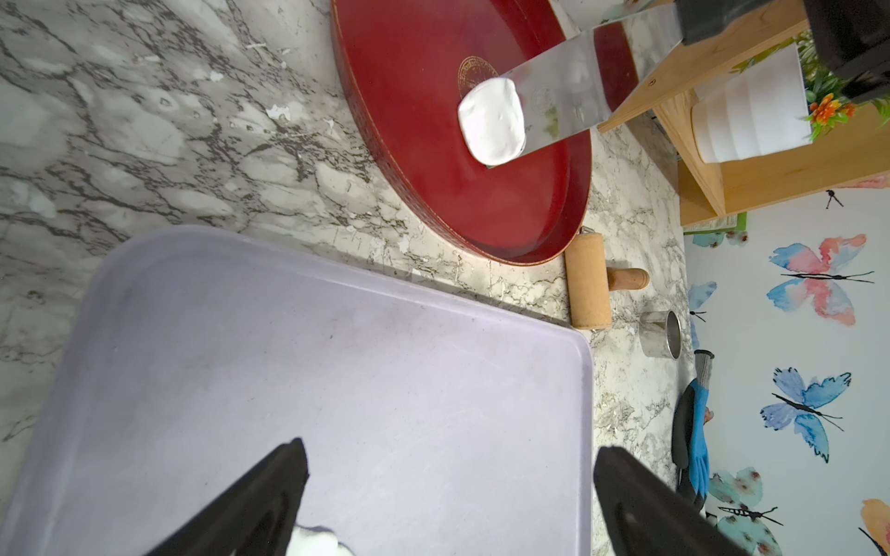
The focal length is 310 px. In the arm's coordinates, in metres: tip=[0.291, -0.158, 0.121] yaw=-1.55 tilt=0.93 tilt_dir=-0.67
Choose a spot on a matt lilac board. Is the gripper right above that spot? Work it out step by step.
Matt lilac board: pixel (385, 385)
Spot straight below the gripper: (326, 409)
Gap right in the picture ≈ 0.036 m
Gap up in the picture ≈ 0.009 m
Picture right, in the arm's axes = (cos(yaw), sin(yaw)) = (cos(-1.55), sin(-1.55)) = (0.021, -1.000)
Picture up, in the arm's axes = (-sin(yaw), cos(yaw)) = (1.000, 0.021)
Move = gap right · picture right + gap up · picture up = 0.036 · (0.021, -1.000) + 0.009 · (1.000, 0.021) = (0.010, -0.036) m
Goal = tip + move = (0.291, -0.158) + (0.010, -0.036) = (0.301, -0.194) m
Distance to move = √(0.010² + (-0.036)²) = 0.037 m
Lined up (within 0.02 m)? 0.037 ≥ 0.02, so no
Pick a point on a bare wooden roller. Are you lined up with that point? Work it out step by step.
Bare wooden roller: pixel (588, 284)
Spot straight below the gripper: (326, 409)
Gap right in the picture ≈ 0.254 m
Gap up in the picture ≈ 0.094 m
Picture right, in the arm's axes = (cos(yaw), sin(yaw)) = (cos(-1.55), sin(-1.55)) = (0.021, -1.000)
Picture up, in the arm's axes = (-sin(yaw), cos(yaw)) = (1.000, 0.021)
Move = gap right · picture right + gap up · picture up = 0.254 · (0.021, -1.000) + 0.094 · (1.000, 0.021) = (0.099, -0.252) m
Goal = tip + move = (0.291, -0.158) + (0.099, -0.252) = (0.390, -0.410) m
Distance to move = √(0.099² + (-0.252)²) = 0.271 m
Lined up (within 0.02 m)? 0.271 ≥ 0.02, so no
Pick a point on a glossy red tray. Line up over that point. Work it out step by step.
Glossy red tray: pixel (410, 144)
Spot straight below the gripper: (326, 409)
Gap right in the picture ≈ 0.046 m
Gap up in the picture ≈ 0.169 m
Picture right, in the arm's axes = (cos(yaw), sin(yaw)) = (cos(-1.55), sin(-1.55)) = (0.021, -1.000)
Picture up, in the arm's axes = (-sin(yaw), cos(yaw)) = (1.000, 0.021)
Move = gap right · picture right + gap up · picture up = 0.046 · (0.021, -1.000) + 0.169 · (1.000, 0.021) = (0.170, -0.042) m
Goal = tip + move = (0.291, -0.158) + (0.170, -0.042) = (0.461, -0.200) m
Distance to move = √(0.170² + (-0.042)²) = 0.175 m
Lined up already (within 0.02 m)? 0.175 ≥ 0.02, so no
